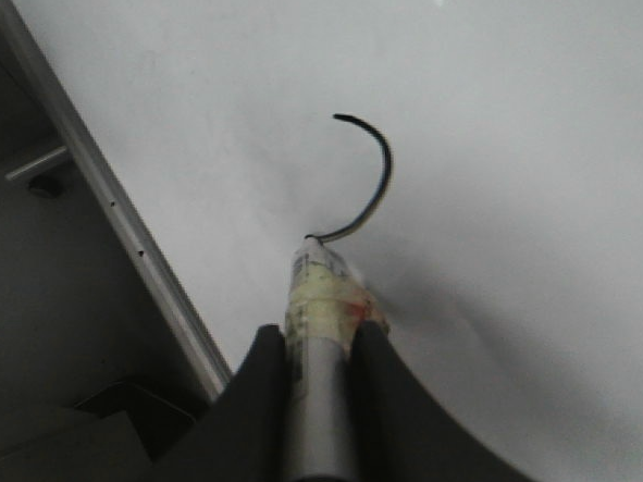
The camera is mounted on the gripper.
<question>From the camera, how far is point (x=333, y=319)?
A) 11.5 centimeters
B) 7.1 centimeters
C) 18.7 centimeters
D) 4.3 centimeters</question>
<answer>A)</answer>
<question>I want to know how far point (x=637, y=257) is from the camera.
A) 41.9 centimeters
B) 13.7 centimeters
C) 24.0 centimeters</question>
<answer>B)</answer>
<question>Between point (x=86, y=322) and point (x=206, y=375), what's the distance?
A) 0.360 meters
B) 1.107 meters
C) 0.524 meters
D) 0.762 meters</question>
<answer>B)</answer>
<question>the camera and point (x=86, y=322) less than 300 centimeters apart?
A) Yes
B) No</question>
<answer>A)</answer>
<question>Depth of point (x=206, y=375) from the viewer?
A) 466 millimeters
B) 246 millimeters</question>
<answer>B)</answer>
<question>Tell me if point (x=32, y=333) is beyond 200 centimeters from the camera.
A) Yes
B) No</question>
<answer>B)</answer>
